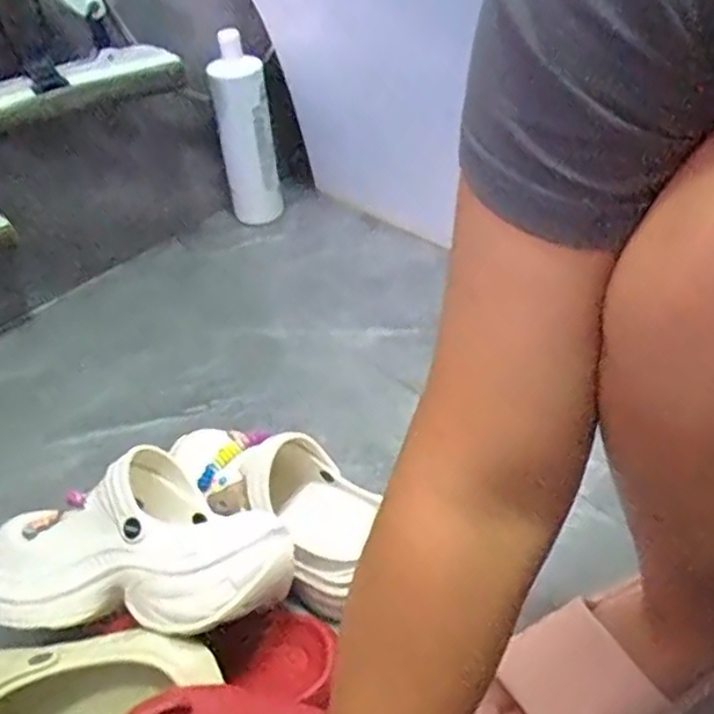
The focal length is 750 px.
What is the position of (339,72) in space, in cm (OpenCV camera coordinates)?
(-2.6, -40.9, 108.5)

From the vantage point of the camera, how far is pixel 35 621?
559 mm

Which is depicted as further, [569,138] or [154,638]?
[154,638]

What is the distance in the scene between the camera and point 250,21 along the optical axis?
1019 mm

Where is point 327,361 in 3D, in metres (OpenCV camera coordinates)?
(-0.036, 0.005, 0.926)

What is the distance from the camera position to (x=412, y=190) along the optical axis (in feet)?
3.813

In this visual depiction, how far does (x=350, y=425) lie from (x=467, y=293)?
518mm

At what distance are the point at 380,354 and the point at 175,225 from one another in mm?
413

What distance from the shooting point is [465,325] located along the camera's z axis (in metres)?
0.334

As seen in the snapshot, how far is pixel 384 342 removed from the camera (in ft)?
3.001

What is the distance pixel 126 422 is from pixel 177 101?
453 millimetres

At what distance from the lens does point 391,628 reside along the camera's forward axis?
34.5 cm

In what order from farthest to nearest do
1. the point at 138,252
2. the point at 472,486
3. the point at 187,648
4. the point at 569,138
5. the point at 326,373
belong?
1. the point at 138,252
2. the point at 326,373
3. the point at 187,648
4. the point at 472,486
5. the point at 569,138

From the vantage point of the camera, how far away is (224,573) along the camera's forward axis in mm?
521

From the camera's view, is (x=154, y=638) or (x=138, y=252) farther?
(x=138, y=252)

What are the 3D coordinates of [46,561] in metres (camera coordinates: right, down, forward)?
(-0.236, 0.156, 0.575)

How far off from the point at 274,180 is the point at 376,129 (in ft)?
0.575

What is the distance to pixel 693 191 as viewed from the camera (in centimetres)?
24.6

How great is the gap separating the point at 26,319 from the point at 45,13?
382 millimetres

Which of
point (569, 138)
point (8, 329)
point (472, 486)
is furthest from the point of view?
point (8, 329)

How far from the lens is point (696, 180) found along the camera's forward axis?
0.812 feet

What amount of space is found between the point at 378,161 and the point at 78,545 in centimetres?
76.4
